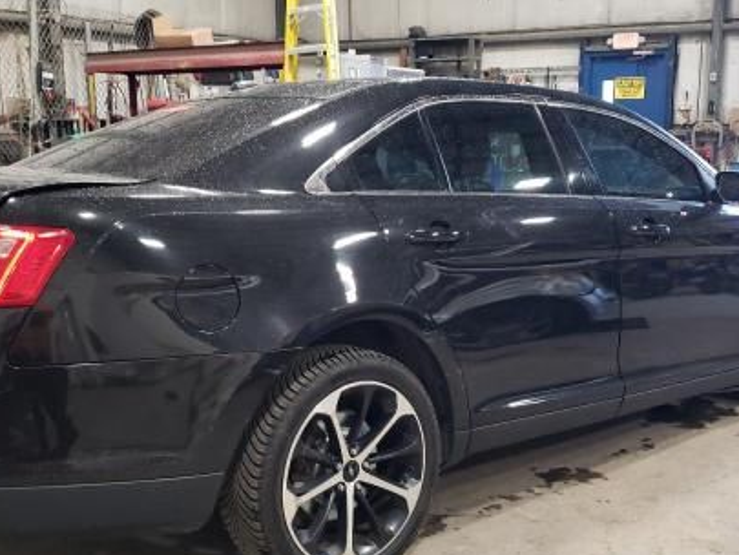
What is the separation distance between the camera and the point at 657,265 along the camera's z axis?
3.04 metres

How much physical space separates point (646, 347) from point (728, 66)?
9.17 m

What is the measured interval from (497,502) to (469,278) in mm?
838

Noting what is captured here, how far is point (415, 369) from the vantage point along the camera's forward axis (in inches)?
97.2

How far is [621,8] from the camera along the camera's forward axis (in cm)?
1148

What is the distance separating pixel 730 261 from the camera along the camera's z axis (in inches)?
132

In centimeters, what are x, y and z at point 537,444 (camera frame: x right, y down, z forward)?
(64, 64, 340)

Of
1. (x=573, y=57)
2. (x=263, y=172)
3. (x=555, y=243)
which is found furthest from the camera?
(x=573, y=57)

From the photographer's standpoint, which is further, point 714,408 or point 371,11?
point 371,11

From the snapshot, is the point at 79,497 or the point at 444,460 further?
the point at 444,460

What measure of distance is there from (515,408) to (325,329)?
0.79 m

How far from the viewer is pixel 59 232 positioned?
1804mm

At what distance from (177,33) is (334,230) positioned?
565 cm

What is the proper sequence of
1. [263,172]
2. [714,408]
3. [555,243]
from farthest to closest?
[714,408]
[555,243]
[263,172]

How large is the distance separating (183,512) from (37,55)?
316 inches

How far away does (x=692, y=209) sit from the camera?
325 centimetres

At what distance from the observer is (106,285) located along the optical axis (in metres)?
1.82

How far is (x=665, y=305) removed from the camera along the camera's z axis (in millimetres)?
3076

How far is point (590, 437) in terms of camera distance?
11.4 ft

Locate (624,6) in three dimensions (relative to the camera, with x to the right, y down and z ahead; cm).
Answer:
(321, -340, 1146)

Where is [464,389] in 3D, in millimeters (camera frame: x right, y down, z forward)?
(267, 318, 2497)

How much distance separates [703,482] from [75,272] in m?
2.25

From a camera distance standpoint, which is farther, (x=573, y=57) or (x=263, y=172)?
(x=573, y=57)
